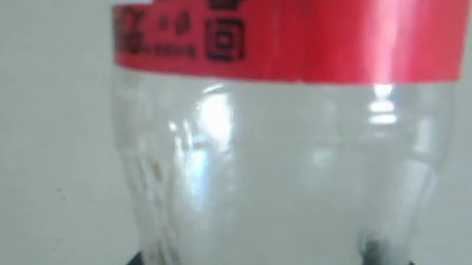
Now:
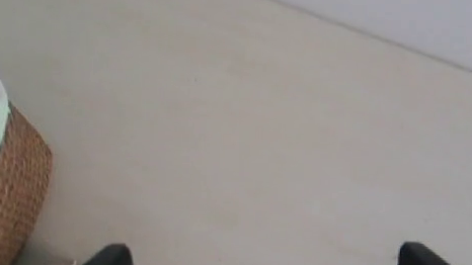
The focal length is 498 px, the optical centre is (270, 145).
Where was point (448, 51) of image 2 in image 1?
out of view
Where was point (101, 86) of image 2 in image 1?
out of view
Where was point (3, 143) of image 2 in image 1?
out of view
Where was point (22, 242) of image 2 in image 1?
out of view
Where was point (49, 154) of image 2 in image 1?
out of view
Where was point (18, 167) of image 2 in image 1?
out of view
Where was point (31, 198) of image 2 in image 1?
out of view
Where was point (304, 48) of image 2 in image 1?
out of view
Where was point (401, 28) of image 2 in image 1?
out of view
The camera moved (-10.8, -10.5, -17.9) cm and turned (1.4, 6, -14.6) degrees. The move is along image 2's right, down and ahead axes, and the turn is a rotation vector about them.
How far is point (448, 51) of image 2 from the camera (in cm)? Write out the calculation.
Same point in image 1: out of view, so can't triangulate
Depth by eye: about 53.5 cm
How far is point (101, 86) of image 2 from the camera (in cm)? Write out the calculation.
Same point in image 1: out of view, so can't triangulate
Depth by eye: about 48.7 cm
